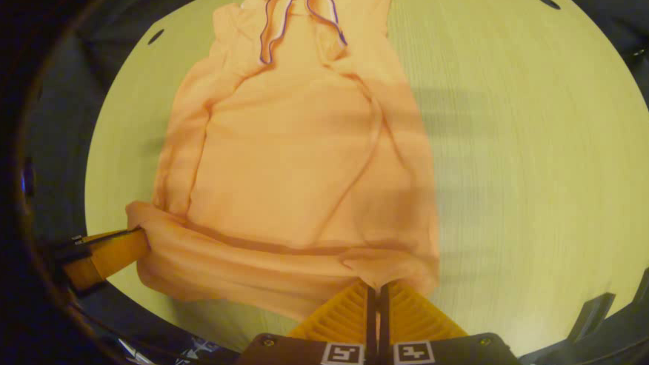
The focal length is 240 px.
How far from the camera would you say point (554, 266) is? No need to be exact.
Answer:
Approximately 134 millimeters
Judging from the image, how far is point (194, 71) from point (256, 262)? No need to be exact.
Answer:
Approximately 286 millimeters
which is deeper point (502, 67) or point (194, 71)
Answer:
Point (194, 71)
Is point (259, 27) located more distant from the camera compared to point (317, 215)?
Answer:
Yes
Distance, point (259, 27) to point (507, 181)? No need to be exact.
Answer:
Approximately 363 millimeters
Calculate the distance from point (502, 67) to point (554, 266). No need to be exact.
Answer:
Approximately 251 millimeters
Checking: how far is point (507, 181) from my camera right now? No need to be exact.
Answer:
Approximately 164 millimeters
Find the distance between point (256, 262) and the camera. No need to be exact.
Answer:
Approximately 194 millimeters
